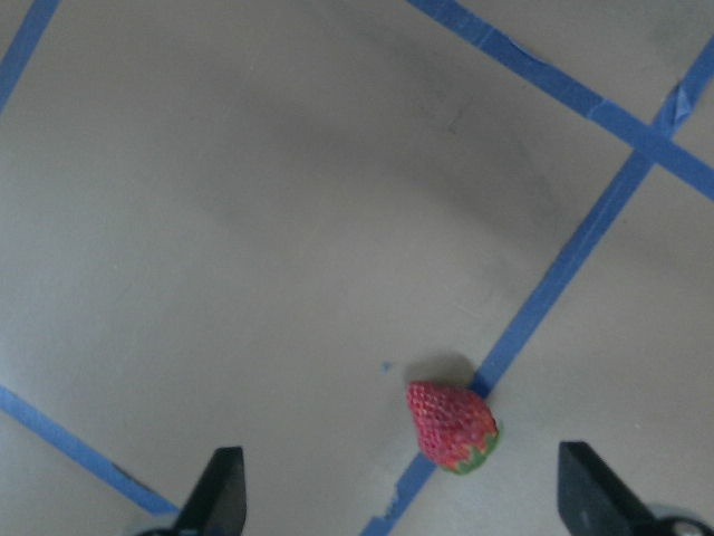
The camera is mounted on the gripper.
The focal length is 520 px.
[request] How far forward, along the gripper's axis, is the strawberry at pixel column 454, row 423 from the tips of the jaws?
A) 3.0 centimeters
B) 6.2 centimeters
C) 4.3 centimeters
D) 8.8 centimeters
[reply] A
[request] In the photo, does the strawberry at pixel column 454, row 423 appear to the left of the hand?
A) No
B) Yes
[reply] A
